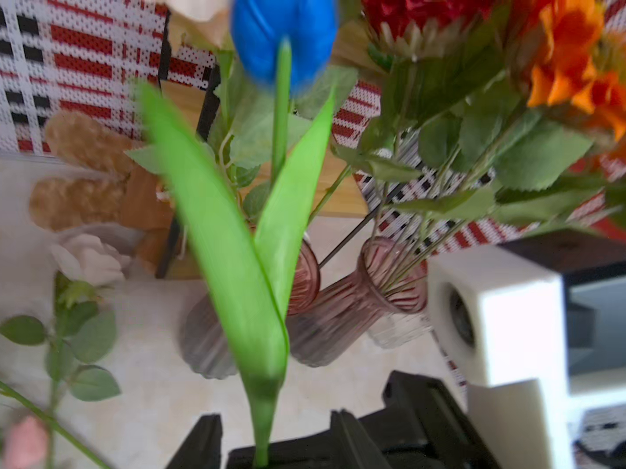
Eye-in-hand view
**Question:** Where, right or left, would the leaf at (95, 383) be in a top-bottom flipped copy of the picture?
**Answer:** left

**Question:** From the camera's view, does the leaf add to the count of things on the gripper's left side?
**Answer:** yes

